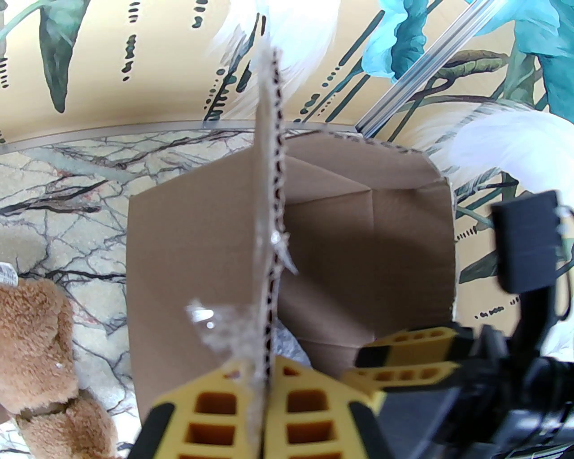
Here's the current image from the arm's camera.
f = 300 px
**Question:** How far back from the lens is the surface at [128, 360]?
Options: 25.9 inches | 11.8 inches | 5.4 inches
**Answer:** 11.8 inches

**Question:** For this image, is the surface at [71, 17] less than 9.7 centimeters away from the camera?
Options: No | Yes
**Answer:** No

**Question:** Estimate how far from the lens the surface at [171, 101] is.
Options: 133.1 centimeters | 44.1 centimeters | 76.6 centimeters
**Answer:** 44.1 centimeters

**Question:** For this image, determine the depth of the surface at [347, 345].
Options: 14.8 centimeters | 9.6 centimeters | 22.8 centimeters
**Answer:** 22.8 centimeters

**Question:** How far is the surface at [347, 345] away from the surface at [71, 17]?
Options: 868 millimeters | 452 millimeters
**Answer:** 452 millimeters

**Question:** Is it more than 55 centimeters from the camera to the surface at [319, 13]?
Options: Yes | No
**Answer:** No

